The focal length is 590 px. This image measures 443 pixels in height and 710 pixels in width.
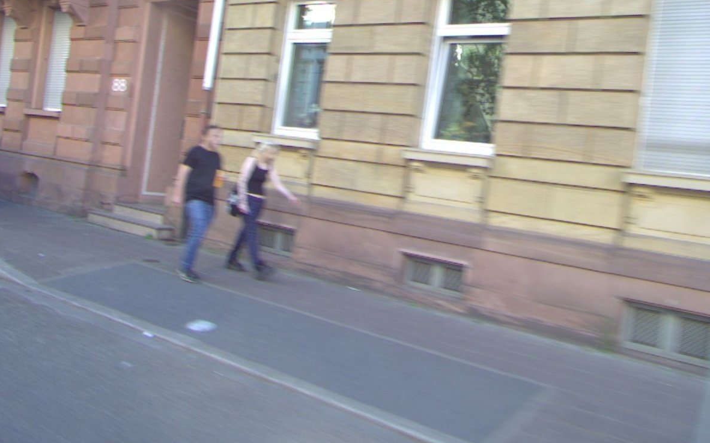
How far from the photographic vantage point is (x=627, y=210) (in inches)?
230

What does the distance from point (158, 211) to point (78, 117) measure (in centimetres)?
273

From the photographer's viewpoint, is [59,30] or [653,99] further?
[59,30]

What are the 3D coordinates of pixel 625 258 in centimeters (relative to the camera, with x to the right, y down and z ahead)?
(271, 36, 571)

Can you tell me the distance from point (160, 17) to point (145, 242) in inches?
166

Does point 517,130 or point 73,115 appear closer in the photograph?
point 517,130

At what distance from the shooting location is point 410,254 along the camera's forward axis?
24.1ft

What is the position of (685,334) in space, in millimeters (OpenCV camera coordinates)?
(3254, 1084, 5565)

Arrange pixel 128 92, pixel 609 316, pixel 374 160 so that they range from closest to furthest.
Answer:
pixel 609 316 → pixel 374 160 → pixel 128 92

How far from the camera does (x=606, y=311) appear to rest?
5.83m

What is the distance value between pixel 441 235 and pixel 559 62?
7.65 feet

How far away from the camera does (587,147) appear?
601cm

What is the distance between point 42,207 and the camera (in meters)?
12.2

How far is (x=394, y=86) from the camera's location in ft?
24.9

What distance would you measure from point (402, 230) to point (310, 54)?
3.62 metres

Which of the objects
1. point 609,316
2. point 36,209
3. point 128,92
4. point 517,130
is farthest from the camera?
point 36,209

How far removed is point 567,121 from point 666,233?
151 cm

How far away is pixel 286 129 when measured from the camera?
9162mm

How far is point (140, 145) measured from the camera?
11315 millimetres

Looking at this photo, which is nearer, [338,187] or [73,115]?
[338,187]

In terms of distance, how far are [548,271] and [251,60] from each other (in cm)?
552

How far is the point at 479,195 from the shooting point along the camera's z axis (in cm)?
677

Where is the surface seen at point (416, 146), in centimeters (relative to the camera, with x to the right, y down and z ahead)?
(79, -92, 750)
